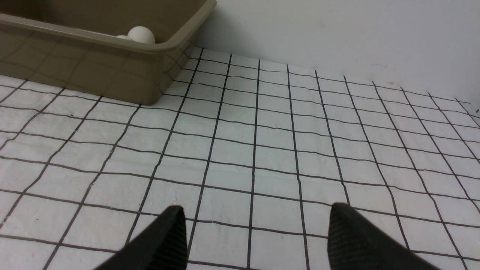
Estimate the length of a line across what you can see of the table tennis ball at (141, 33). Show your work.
Physical size ≈ 3.6 cm
Edges: (129, 31), (154, 36)
Apparent size = sqrt((154 - 129)^2 + (36 - 31)^2) = 25 px
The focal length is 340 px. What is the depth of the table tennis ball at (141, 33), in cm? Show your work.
Depth = focal length * physical size / apparent size = 340 * 3.6 / 25 = 49.0 cm
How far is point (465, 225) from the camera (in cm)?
34.2
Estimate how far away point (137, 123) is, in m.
0.389
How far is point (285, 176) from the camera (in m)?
0.356
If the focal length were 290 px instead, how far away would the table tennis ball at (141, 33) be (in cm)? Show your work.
Depth = focal length * physical size / apparent size = 290 * 3.6 / 25 = 41.8 cm
